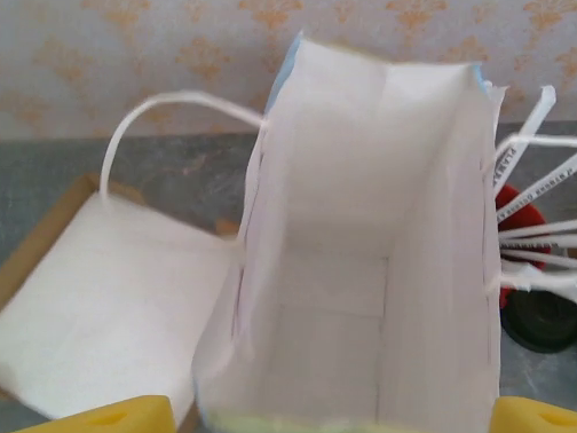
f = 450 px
end effector lateral offset to the red cup @ (528, 217):
6.9 inches to the right
end effector approach distance the red cup @ (528, 217):
12.0 inches
Euclidean distance to the cardboard box @ (14, 272) from fingertips:
17.1 inches
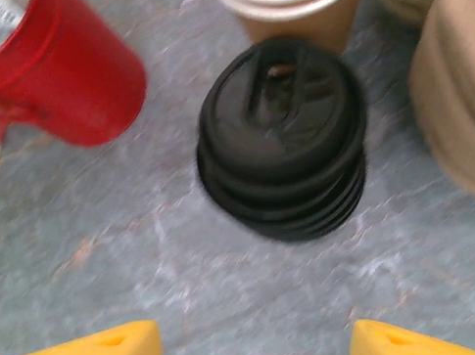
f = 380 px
end effector lateral offset to the lid @ (279, 112):
0.5 inches to the right
end effector approach distance the red cup @ (64, 76):
6.2 inches
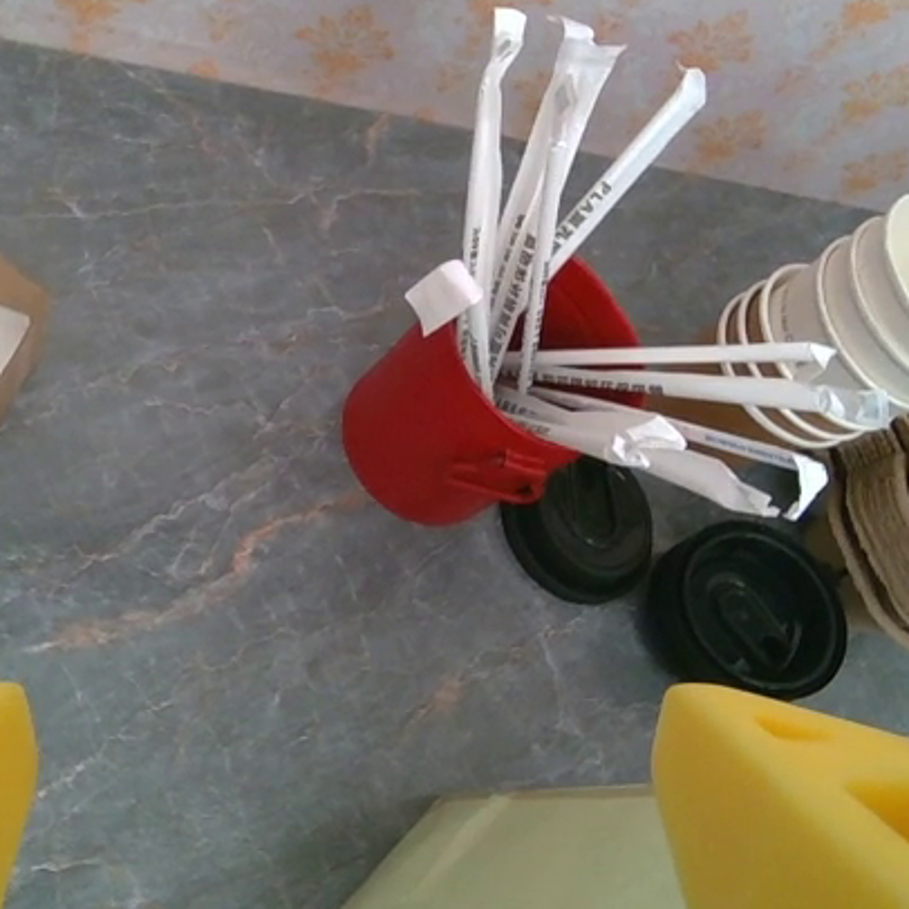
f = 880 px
end effector lateral offset to the red cup @ (428, 446):
1.4 inches to the right
end effector approach distance the red cup @ (428, 446):
10.3 inches
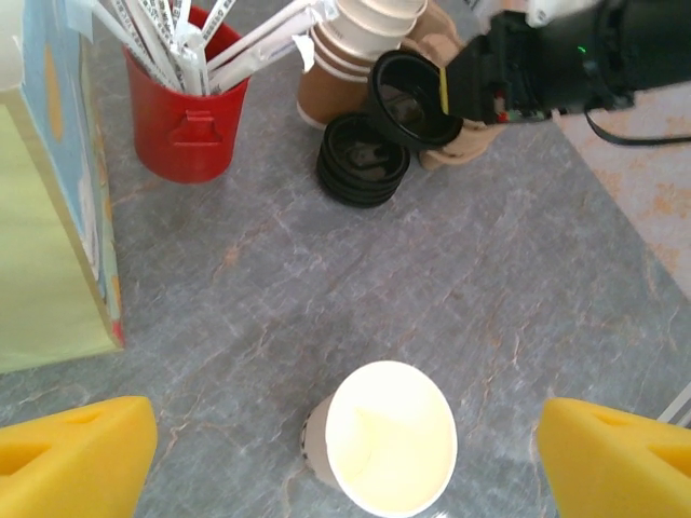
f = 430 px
end effector lateral offset to the round black lid @ (404, 99):
1.9 inches to the right
end effector approach distance the round black lid @ (404, 99):
12.3 inches
